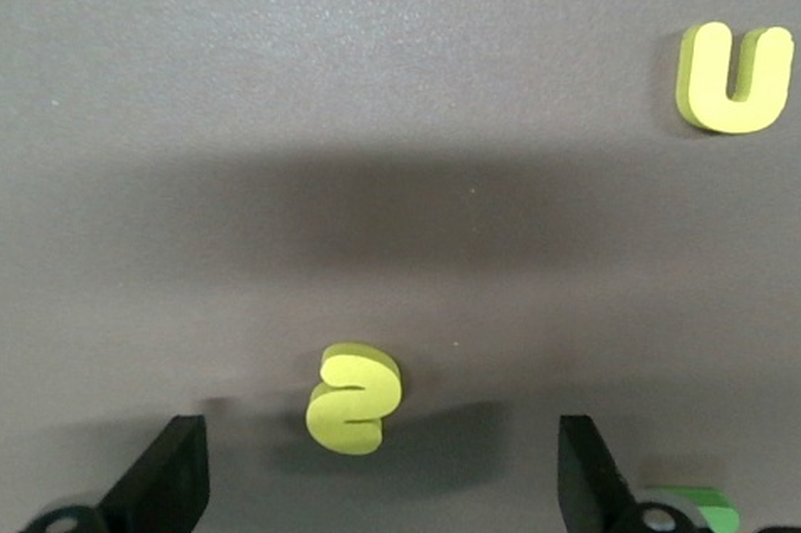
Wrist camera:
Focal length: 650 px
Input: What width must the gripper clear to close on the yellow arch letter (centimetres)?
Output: Approx. 2.5 cm
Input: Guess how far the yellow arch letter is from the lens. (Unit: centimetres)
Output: Approx. 14.8 cm
